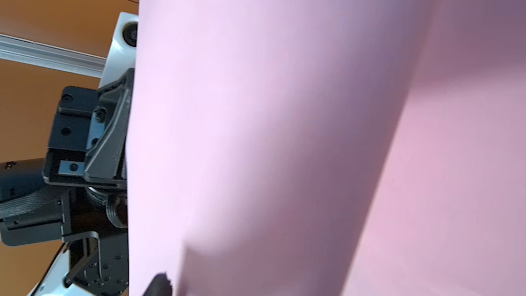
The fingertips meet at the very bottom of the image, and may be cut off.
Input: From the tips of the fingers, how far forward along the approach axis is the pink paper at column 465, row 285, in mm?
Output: 78 mm
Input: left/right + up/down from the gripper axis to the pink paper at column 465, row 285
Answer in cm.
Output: 15.9 cm to the right, then 10.4 cm down
